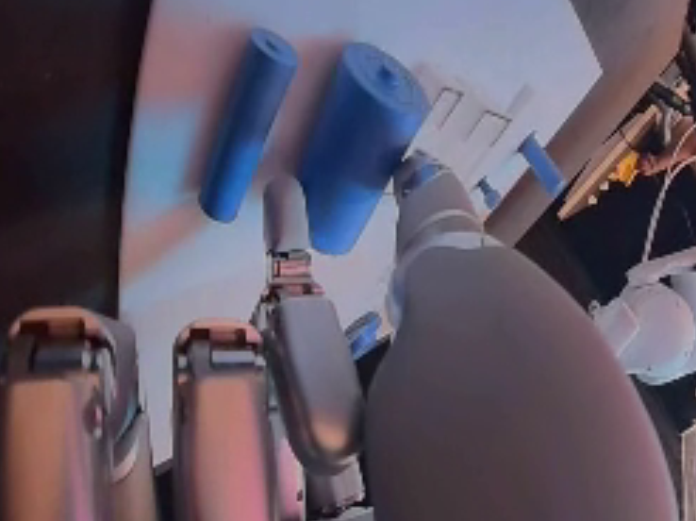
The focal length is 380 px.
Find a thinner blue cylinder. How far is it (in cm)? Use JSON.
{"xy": [247, 123], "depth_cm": 9.5}
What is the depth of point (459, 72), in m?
0.162
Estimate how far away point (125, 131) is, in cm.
8.9
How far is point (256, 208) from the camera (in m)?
0.146
